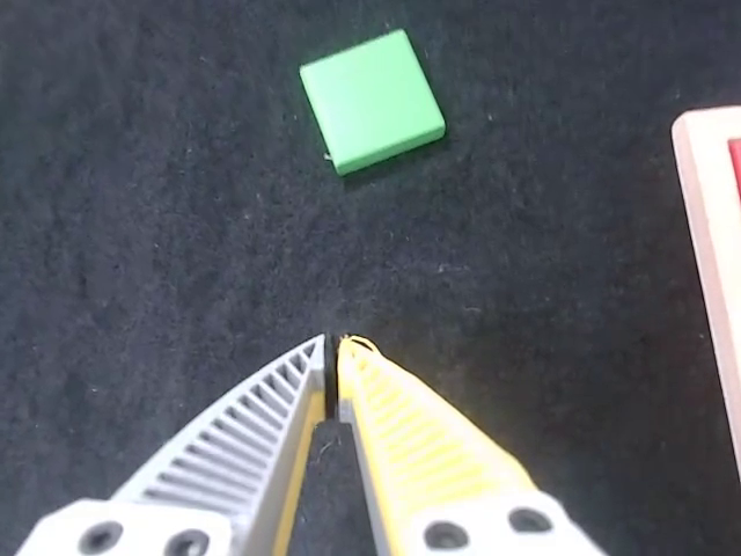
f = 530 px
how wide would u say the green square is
roughly 0.035 m
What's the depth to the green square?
roughly 0.157 m
